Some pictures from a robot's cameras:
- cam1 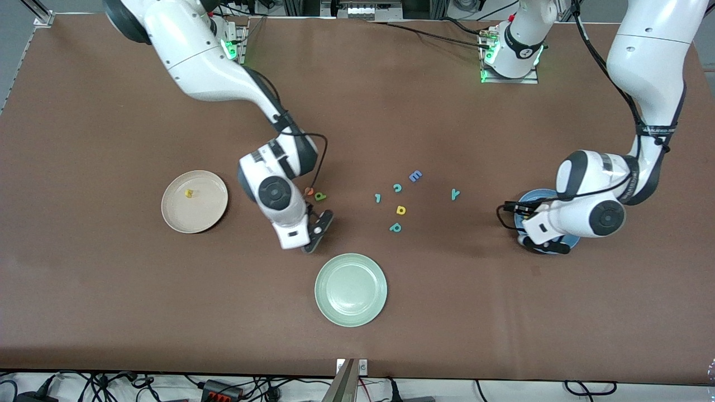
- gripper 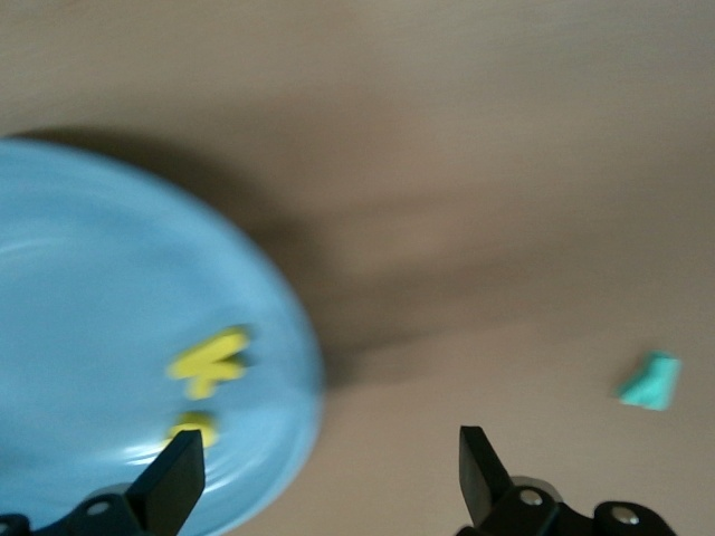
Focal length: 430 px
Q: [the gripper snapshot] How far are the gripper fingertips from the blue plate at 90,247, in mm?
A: 116 mm.
